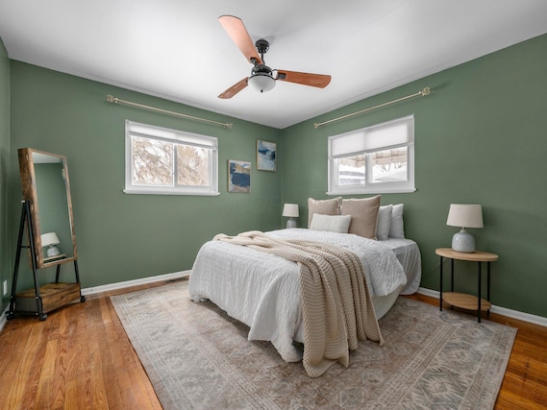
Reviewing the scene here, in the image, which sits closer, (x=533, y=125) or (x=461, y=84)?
(x=533, y=125)

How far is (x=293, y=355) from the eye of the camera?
68.6 inches

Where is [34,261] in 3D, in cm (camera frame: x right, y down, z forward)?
(-228, 54, 251)

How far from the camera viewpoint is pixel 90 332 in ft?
7.33

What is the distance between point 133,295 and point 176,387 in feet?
6.18

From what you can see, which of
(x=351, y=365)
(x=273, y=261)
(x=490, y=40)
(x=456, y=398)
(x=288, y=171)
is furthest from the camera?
(x=288, y=171)

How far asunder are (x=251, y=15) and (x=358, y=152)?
237 centimetres

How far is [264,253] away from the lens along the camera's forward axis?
229 cm

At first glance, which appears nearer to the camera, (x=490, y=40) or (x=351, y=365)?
(x=351, y=365)

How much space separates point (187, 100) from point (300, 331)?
3526 millimetres

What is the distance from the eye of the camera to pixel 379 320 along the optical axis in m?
2.37

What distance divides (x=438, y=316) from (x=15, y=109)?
476 centimetres

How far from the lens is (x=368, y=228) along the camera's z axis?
312 centimetres

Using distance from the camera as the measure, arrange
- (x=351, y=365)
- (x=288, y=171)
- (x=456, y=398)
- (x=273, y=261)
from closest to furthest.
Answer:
1. (x=456, y=398)
2. (x=351, y=365)
3. (x=273, y=261)
4. (x=288, y=171)

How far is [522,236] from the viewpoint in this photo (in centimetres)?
242

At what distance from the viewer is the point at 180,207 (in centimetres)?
392

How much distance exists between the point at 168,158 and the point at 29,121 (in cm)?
151

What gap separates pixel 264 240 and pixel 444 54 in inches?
106

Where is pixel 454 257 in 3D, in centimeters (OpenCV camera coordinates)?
(170, 50, 241)

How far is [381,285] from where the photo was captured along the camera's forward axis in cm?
220

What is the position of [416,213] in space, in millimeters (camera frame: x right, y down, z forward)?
(1777, 109, 3193)

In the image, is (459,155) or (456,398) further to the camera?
(459,155)

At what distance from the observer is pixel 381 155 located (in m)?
3.64
